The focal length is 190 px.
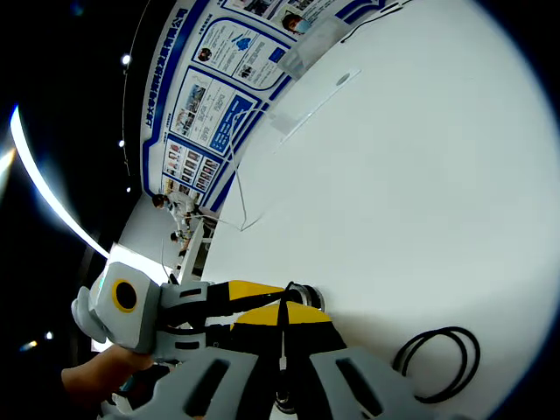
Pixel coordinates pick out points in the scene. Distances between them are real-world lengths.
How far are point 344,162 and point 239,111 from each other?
232.5cm

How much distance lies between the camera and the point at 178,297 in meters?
0.14

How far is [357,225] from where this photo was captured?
0.14 meters

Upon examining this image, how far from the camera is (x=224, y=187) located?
10.733 ft

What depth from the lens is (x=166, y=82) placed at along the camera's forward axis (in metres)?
1.56

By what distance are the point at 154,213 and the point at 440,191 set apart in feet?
15.67

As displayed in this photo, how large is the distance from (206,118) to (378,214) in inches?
103.61

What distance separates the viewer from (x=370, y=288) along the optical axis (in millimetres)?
106

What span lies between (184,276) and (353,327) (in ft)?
6.86

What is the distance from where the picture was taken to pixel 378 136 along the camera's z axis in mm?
154

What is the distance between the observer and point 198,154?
8.741 feet

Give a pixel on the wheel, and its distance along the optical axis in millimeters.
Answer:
(304, 295), 131 millimeters

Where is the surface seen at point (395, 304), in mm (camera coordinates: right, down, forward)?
(66, 52, 86)

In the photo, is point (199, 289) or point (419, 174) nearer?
point (419, 174)

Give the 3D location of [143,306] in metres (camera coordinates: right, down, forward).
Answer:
(-0.120, 0.077, 0.111)

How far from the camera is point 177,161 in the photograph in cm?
280.1

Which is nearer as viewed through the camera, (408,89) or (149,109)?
(408,89)

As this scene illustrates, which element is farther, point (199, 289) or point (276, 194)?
point (276, 194)
